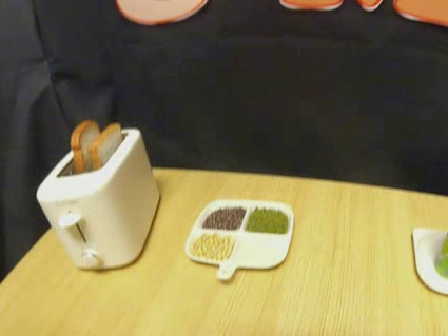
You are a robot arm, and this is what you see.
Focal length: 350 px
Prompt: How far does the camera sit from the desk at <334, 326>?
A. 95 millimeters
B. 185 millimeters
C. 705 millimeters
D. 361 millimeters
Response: D. 361 millimeters

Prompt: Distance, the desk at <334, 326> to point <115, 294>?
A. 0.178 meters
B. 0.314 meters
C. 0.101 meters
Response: B. 0.314 meters

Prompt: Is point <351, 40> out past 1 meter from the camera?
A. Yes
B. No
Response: B. No

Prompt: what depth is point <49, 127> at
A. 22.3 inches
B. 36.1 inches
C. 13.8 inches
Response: B. 36.1 inches

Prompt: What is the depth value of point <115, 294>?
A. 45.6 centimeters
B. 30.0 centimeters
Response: A. 45.6 centimeters

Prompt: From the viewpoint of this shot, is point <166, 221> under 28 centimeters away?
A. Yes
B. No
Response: B. No

